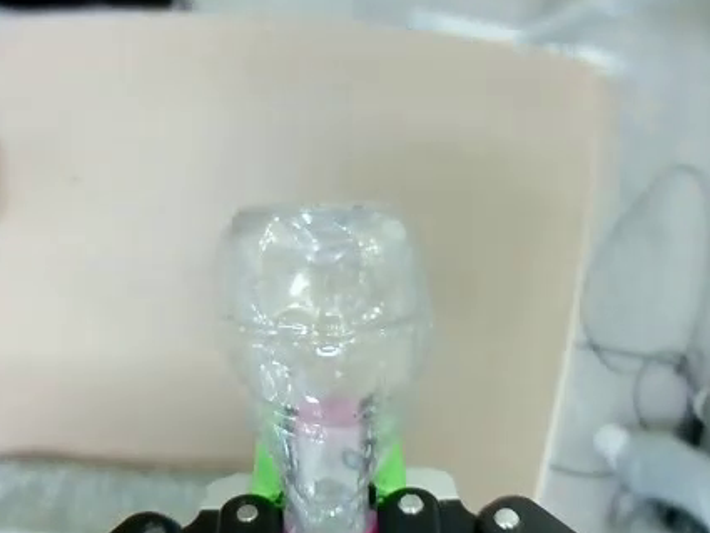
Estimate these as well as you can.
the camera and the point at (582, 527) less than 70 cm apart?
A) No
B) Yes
A

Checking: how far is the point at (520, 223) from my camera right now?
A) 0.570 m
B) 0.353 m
B

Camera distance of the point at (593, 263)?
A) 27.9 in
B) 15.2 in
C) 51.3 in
C

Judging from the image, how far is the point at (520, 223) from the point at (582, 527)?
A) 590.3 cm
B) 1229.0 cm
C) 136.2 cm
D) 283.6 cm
C

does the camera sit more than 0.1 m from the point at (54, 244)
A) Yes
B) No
A

